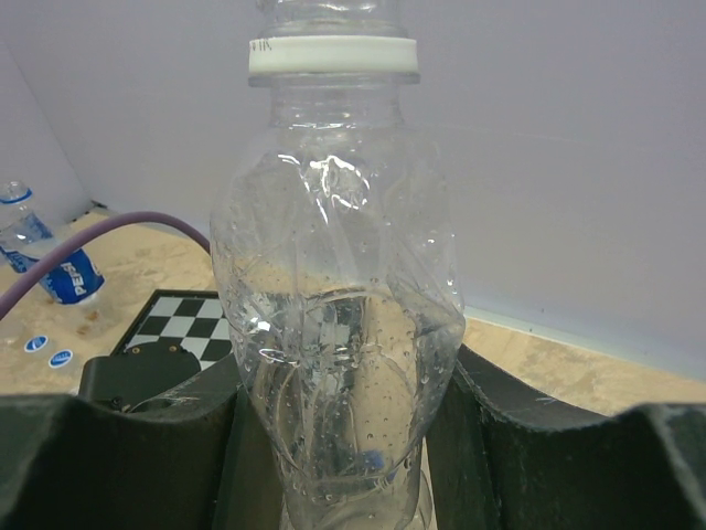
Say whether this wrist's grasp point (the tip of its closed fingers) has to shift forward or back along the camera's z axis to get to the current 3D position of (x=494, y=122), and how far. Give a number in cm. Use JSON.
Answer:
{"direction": "forward", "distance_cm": 29.3}

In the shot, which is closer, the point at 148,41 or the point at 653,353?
the point at 653,353

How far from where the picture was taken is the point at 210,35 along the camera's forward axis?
0.531 meters

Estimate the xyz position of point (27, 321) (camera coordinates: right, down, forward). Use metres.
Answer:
(-0.496, 0.074, 0.635)

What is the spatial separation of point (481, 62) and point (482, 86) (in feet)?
0.074

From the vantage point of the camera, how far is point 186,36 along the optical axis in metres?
0.548

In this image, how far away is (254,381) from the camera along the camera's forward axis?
89 millimetres

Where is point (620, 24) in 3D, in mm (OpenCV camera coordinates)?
(211, -201, 350)

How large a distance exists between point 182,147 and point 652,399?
716mm

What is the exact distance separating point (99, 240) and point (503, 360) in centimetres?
72.4

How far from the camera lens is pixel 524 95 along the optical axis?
0.414 m

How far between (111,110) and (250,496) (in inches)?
31.25

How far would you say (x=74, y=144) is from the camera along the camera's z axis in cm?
81.7

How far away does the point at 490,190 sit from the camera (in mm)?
490

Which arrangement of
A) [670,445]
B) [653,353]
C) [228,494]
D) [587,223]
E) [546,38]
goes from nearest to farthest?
[670,445] < [228,494] < [546,38] < [587,223] < [653,353]

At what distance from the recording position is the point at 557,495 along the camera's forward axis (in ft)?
0.167

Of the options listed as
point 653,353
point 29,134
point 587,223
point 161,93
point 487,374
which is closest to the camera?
point 487,374

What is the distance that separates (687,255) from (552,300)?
0.152 m

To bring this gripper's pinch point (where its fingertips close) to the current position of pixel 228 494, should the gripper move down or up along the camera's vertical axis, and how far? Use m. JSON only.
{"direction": "down", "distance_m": 0.019}

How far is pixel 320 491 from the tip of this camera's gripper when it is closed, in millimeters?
61

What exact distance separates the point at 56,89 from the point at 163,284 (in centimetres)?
40.3

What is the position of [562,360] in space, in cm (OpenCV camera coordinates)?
(23.8, 10.5, 51.2)

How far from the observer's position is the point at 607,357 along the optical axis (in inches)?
20.15

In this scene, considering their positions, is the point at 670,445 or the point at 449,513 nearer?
the point at 670,445

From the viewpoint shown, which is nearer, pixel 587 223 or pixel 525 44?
pixel 525 44

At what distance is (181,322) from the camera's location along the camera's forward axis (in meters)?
0.579

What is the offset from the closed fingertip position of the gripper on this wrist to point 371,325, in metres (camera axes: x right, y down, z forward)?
(0.003, -0.007, -0.059)
